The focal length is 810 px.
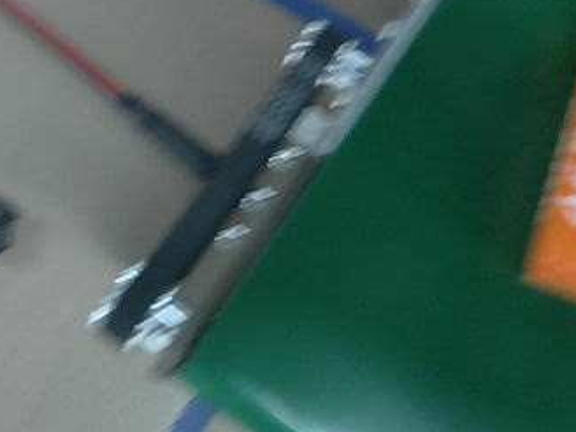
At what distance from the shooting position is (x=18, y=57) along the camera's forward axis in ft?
1.06

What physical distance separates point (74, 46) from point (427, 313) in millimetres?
178

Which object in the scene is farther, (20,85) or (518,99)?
(20,85)

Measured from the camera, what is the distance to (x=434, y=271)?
0.25 metres

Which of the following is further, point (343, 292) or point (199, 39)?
point (199, 39)

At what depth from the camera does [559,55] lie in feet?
0.82

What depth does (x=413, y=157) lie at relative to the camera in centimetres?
24.9

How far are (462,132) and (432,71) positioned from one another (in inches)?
0.82

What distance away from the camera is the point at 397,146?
0.819ft

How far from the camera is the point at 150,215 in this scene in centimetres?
32.0

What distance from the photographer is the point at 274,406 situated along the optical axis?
9.68 inches

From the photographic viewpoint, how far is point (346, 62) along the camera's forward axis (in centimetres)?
31.8

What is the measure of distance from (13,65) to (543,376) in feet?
0.75

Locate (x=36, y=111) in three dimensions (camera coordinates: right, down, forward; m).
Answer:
(-0.102, -0.042, 0.322)

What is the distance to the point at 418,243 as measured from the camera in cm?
24.7

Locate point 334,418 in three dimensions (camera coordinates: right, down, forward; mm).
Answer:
(14, 60, 246)

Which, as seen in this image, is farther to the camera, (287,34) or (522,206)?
(287,34)

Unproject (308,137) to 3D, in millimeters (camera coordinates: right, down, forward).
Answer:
(8, -31, 319)

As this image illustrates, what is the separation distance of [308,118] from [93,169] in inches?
3.45

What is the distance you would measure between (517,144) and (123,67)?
0.518 ft

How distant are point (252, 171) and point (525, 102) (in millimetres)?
111
